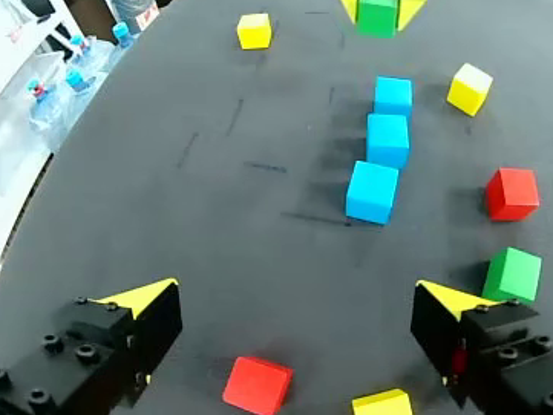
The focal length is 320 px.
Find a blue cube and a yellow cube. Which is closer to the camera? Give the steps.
Blue cube: at (369, 198), depth ~ 20.2 cm
Yellow cube: at (383, 414), depth ~ 13.0 cm
Comparison: 13.0 < 20.2
Closer to the camera: yellow cube
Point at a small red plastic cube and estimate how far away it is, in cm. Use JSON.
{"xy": [258, 383], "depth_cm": 14.8}
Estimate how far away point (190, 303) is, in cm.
20.6
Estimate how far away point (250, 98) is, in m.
0.306
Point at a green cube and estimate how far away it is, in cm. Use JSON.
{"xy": [513, 271], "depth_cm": 16.0}
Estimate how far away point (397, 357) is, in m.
0.171
